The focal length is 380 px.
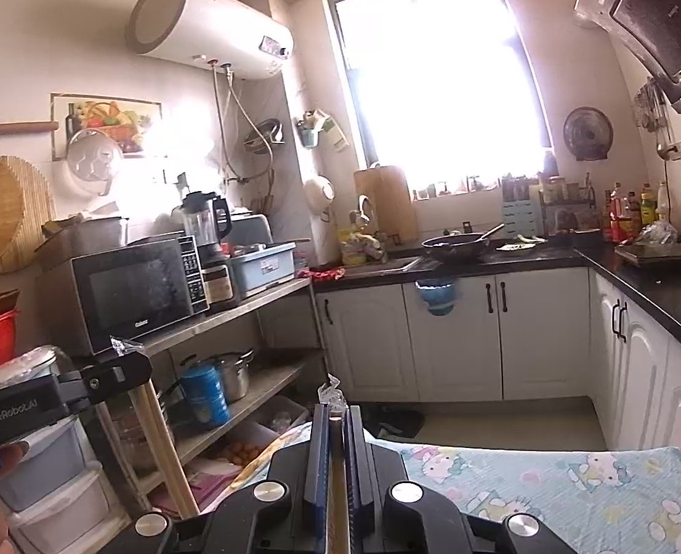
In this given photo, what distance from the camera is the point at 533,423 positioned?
1.391 m

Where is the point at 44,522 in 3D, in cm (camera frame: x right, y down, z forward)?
(-71.9, 55.6, 54.4)

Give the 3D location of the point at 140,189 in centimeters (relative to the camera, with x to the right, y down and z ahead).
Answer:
(-82.1, -38.4, 138.5)

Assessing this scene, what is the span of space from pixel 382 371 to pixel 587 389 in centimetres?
98.2

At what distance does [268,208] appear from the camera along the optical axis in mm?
2065

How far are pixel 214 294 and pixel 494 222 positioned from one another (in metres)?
1.475

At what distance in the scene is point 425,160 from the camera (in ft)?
6.968

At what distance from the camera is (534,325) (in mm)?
1421

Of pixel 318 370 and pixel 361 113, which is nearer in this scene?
pixel 318 370

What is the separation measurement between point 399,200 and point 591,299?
1165 millimetres

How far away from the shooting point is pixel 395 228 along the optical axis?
2105mm

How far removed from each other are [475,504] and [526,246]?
1.434 metres

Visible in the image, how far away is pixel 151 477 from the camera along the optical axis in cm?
85.0

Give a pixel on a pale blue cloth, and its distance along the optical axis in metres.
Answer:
(604, 499), 0.360 metres

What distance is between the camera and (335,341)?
182.3 centimetres

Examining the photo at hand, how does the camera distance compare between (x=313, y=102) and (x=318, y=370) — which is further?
(x=313, y=102)

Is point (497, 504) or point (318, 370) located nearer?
point (497, 504)

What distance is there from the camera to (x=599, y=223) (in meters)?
1.562
